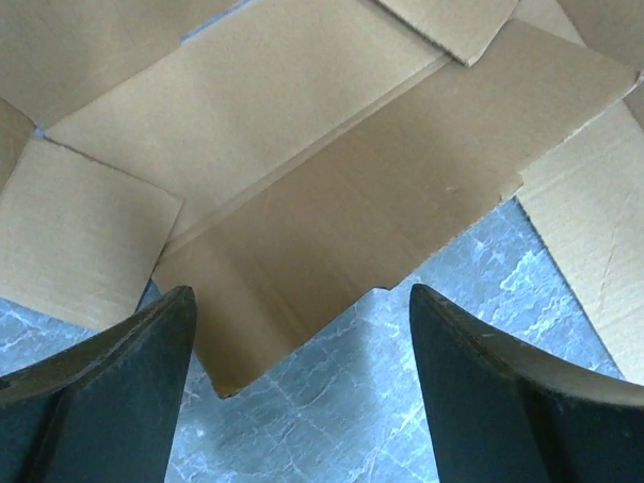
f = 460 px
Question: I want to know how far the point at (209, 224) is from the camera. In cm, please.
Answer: ~17 centimetres.

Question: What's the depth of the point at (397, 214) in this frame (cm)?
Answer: ~17 centimetres.

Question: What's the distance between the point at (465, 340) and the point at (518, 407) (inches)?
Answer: ~1 inch.

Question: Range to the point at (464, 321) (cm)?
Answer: ~11 centimetres.

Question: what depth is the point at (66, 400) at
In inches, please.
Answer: ~3 inches.

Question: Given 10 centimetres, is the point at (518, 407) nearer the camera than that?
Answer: Yes.

